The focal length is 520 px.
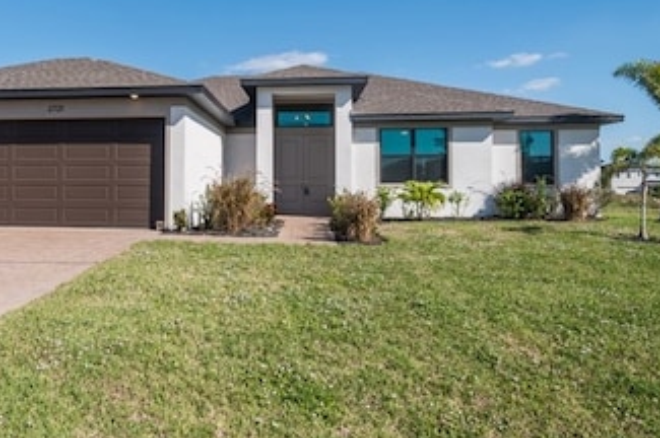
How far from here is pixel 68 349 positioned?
4120mm

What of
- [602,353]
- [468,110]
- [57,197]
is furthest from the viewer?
[468,110]

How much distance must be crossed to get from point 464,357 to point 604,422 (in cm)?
104

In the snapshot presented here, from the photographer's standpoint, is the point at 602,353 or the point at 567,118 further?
the point at 567,118

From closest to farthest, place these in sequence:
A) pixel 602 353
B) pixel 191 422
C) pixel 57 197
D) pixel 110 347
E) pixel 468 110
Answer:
1. pixel 191 422
2. pixel 110 347
3. pixel 602 353
4. pixel 57 197
5. pixel 468 110

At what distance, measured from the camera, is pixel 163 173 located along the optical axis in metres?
11.4

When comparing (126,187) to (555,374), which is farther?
(126,187)

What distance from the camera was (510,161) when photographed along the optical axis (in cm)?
1680

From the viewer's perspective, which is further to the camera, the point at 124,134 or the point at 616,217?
the point at 616,217

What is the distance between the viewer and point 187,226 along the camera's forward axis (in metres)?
11.3

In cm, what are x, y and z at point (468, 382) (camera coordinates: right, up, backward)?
(98, -123, -451)

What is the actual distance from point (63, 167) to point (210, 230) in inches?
150

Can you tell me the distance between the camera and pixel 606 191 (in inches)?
666

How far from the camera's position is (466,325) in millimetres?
5644

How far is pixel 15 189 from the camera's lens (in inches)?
435

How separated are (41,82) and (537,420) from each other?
11535 mm

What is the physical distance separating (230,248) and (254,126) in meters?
7.11

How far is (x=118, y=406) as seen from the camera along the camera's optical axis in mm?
3461

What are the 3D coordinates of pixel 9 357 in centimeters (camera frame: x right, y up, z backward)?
(-263, -115, -389)

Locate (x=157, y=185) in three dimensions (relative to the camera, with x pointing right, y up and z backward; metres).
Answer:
(-4.07, 0.78, -11.40)

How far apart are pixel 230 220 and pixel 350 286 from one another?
5104 millimetres

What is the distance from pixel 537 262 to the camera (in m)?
9.17

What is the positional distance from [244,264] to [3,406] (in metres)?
4.72
